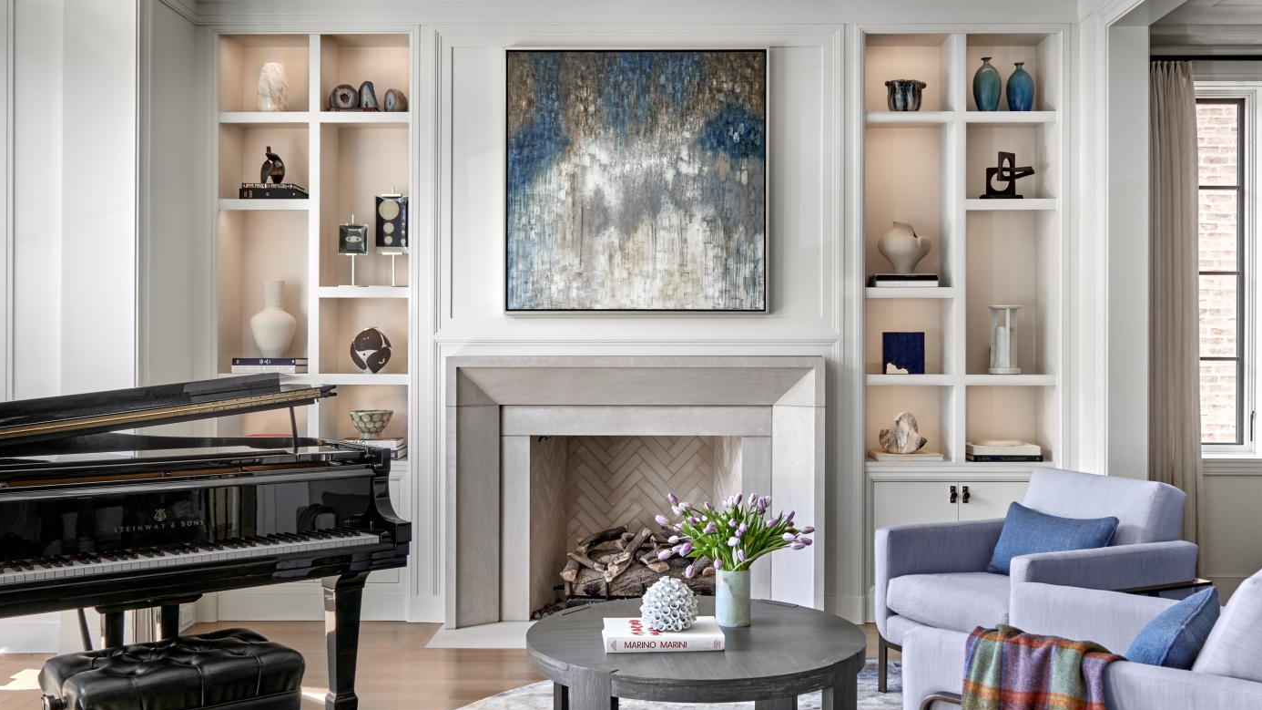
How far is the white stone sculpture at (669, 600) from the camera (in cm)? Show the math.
Endpoints: (640, 609), (697, 609)
Physical span ≈ 17.1 cm
Span in the image = 697 − 640 = 57 px
Focal length ≈ 1040 px
Depth = focal length × physical span ÷ span in the image = 1040 × 17.1 ÷ 57 = 312.0 cm
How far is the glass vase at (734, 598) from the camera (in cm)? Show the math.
Endpoints: (732, 570), (732, 627)
Physical span ≈ 17.8 cm
Span in the image = 627 − 570 = 57 px
Depth = focal length × physical span ÷ span in the image = 1040 × 17.8 ÷ 57 = 324.8 cm
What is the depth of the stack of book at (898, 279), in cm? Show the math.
Endpoints: (867, 280), (939, 280)
Physical span ≈ 35.1 cm
Span in the image = 939 − 867 = 72 px
Depth = focal length × physical span ÷ span in the image = 1040 × 35.1 ÷ 72 = 507.0 cm
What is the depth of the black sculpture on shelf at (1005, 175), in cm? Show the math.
Endpoints: (984, 172), (1035, 172)
Physical span ≈ 25.2 cm
Span in the image = 1035 − 984 = 51 px
Depth = focal length × physical span ÷ span in the image = 1040 × 25.2 ÷ 51 = 513.9 cm
